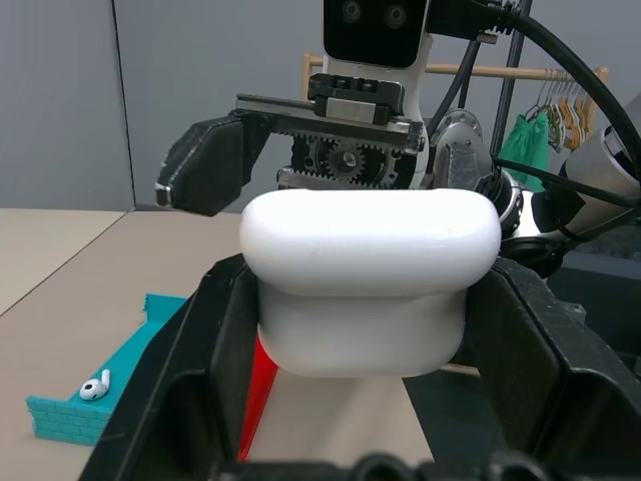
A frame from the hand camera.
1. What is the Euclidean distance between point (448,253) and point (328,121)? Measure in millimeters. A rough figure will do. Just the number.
89
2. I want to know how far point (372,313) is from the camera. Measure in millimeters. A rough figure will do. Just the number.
87
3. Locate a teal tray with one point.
(75,422)
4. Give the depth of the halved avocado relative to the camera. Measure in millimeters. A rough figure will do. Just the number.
not visible
